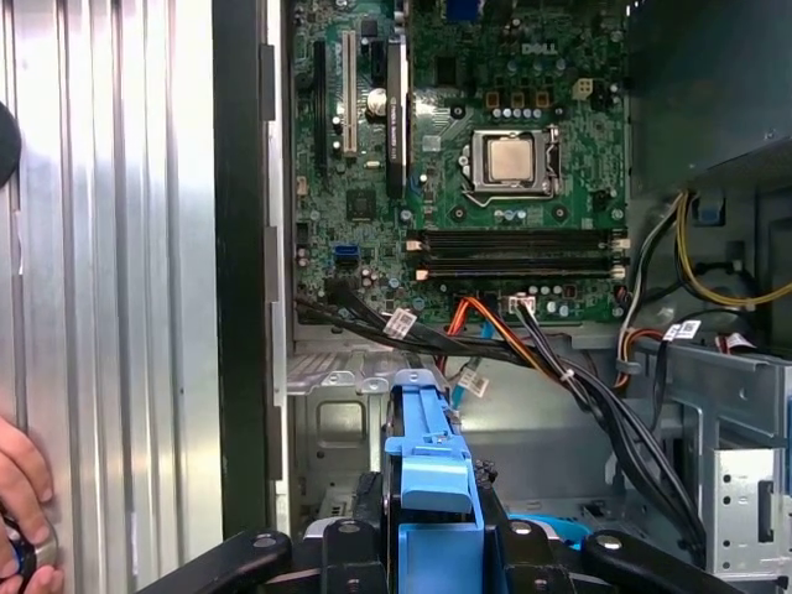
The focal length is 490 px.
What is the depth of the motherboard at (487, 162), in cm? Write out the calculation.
True span ≈ 24.2 cm
Endpoints: (295, 162), (624, 162)
Apparent span = 624 − 295 = 329 px
Depth = focal length × true span / apparent span = 490 × 24.2 / 329 = 36.0 cm
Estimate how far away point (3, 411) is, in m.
0.366
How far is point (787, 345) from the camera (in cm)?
34.5
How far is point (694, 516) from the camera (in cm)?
25.1
